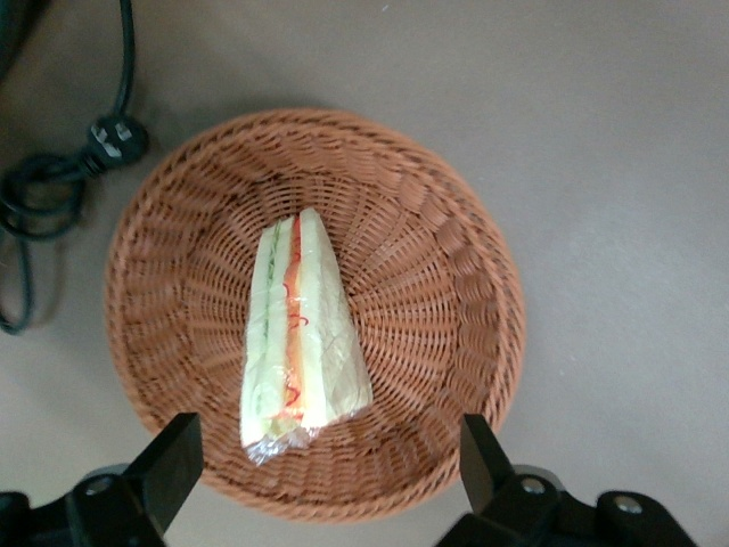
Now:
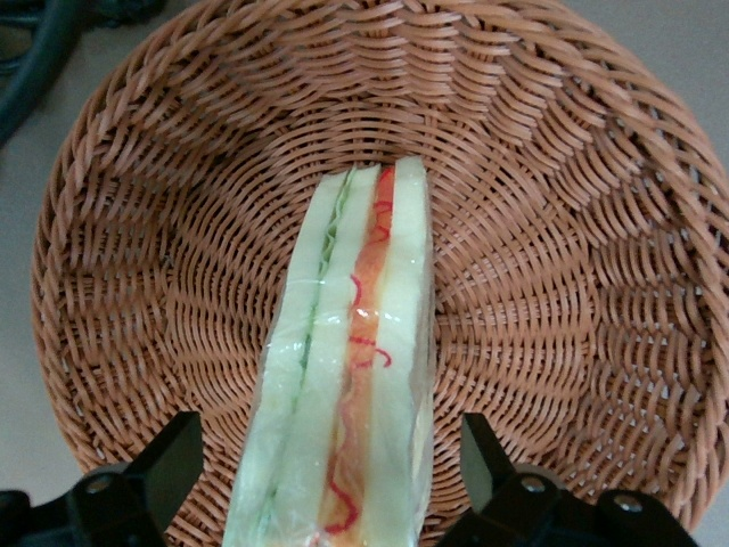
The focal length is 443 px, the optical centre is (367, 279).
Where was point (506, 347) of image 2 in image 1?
[398, 306]
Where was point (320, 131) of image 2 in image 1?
[256, 202]
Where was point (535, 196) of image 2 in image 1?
[392, 211]
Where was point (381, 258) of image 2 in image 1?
[296, 270]
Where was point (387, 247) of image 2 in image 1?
[300, 263]
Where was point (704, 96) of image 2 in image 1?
[471, 132]
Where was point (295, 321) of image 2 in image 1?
[258, 313]
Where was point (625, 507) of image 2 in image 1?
on the gripper
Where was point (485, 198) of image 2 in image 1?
[362, 220]
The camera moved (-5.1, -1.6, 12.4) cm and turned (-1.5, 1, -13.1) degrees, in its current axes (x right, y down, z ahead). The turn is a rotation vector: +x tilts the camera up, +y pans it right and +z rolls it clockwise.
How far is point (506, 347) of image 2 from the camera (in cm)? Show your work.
In image 1: (398, 306)
Lens distortion: small
Corrected for the turn = (398, 306) rotated by (1.5, -1, 13.1) degrees = (385, 300)
Shift in x = 385 - 506 = -121 px
Pixels from centre = 385 - 367 = 18 px
Depth = (focal length × move right - pixels from centre × move ahead) / shift = (443 × (-5.1) - 18 × 12.4) / (-121) = (-2259.3 - 223.2) / (-121) = -2482.5 / (-121) = 20.5 cm
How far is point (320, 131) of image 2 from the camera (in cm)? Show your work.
In image 1: (256, 202)
Lens distortion: small
Corrected for the turn = (256, 202) rotated by (1.5, -1, 13.1) degrees = (269, 165)
Shift in x = 269 - 320 = -51 px
Pixels from centre = 269 - 367 = -98 px
Depth = (focal length × move right - pixels from centre × move ahead) / shift = (443 × (-5.1) - (-98) × 12.4) / (-51) = (-2259.3 - (-1215.2)) / (-51) = -1044.1 / (-51) = 20.5 cm
